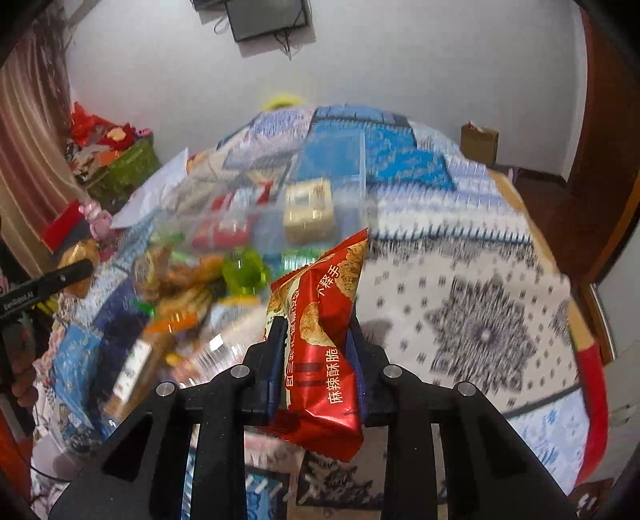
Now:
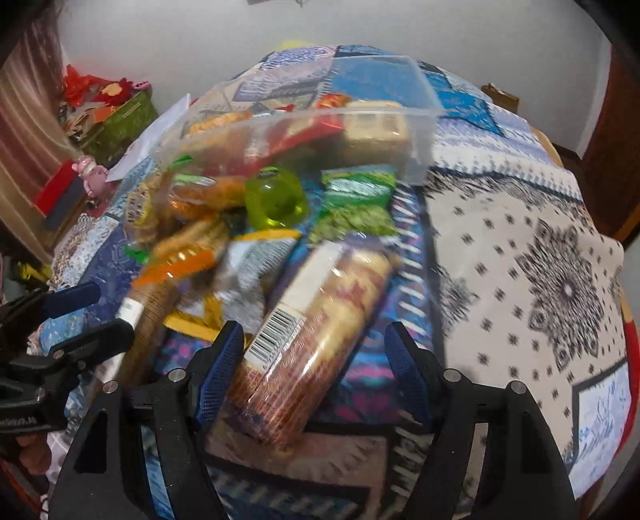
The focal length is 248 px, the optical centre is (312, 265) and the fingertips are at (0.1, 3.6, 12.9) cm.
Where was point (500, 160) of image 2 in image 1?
[439, 220]
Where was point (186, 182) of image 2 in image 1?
[178, 260]
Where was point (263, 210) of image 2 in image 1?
[236, 281]
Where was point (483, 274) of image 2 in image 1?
[389, 330]
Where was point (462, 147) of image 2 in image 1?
[405, 212]
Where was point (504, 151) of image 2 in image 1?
[447, 209]
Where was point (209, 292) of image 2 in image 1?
[197, 340]
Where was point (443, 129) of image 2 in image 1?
[393, 195]
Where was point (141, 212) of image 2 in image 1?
[147, 277]
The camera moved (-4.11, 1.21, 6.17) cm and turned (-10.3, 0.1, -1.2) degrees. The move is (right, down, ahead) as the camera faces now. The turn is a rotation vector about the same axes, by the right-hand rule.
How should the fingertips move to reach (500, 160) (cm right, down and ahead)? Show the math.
Match in image 1: (439, 220)
Lens distortion: too large to triangulate
Depth ≈ 17.3 cm
Right of the camera ≈ 18.3 cm
Down from the camera ≈ -10.2 cm
From the fingertips = (right, down, depth) - fingertips = (18.3, -10.2, 17.3) - (0.1, 3.6, 12.9) = (18.2, -13.8, 4.4) cm
Is that point where the fingertips would close? no
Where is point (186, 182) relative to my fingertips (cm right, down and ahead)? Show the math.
Match in image 1: (178, 260)
Lens distortion: too large to triangulate
Depth ≈ 15.2 cm
Right of the camera ≈ -8.9 cm
Down from the camera ≈ -5.9 cm
From the fingertips = (right, down, depth) - fingertips = (-8.9, -5.9, 15.2) - (0.1, 3.6, 12.9) = (-9.0, -9.5, 2.3) cm
Is that point where the fingertips would close? no
